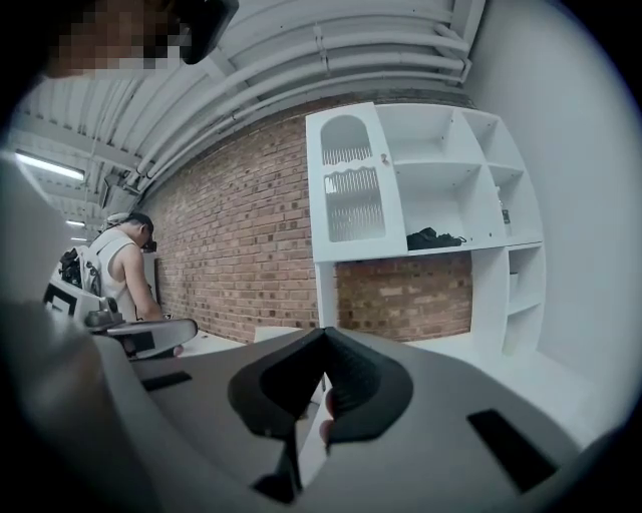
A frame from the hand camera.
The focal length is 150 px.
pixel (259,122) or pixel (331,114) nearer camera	Pixel (331,114).
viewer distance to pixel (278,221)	898mm.
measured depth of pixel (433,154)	629mm.
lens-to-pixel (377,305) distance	752mm.
